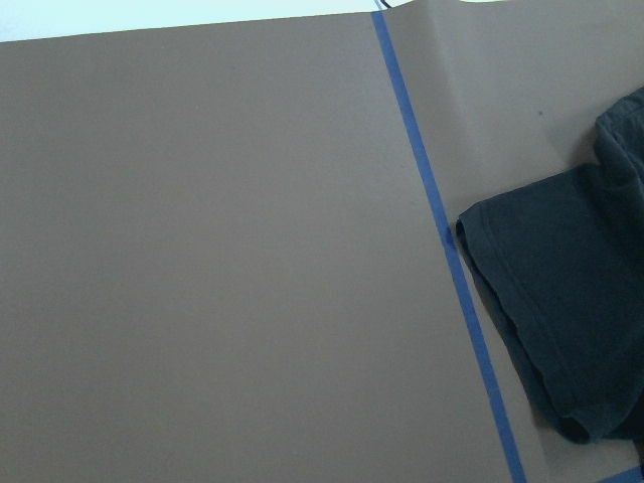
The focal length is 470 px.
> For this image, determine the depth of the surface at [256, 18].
approximately 38.8 centimetres
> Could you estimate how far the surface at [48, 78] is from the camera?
approximately 33.6 centimetres
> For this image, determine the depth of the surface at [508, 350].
approximately 33.9 centimetres
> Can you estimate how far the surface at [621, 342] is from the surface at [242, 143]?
approximately 32.1 centimetres
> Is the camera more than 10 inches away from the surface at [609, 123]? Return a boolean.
true
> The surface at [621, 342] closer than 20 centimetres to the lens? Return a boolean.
false
